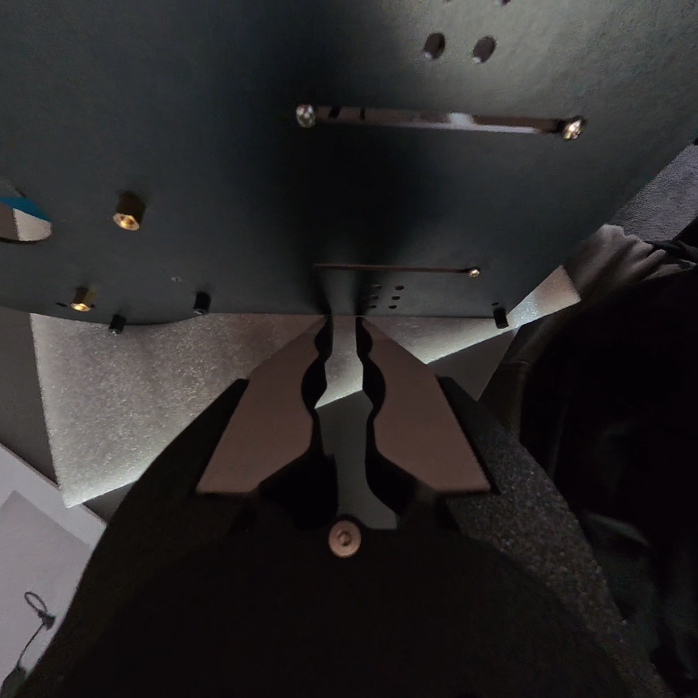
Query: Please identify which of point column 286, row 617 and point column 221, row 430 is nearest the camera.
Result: point column 286, row 617
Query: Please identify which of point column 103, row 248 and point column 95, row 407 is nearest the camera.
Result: point column 103, row 248
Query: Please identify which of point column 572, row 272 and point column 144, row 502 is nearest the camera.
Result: point column 144, row 502
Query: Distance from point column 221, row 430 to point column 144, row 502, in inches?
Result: 0.8 inches
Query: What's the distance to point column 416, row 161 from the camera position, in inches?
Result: 3.1 inches
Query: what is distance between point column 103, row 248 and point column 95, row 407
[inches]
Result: 3.5 inches
